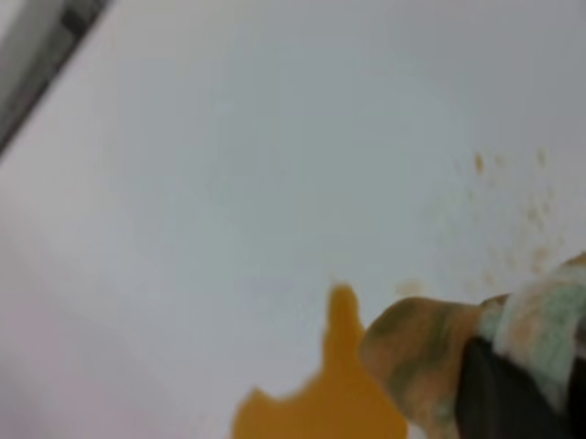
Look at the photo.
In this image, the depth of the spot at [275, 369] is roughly 30.8 centimeters.
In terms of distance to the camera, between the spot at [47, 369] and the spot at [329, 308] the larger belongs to the spot at [47, 369].
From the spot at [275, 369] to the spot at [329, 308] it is 4.5 centimeters.
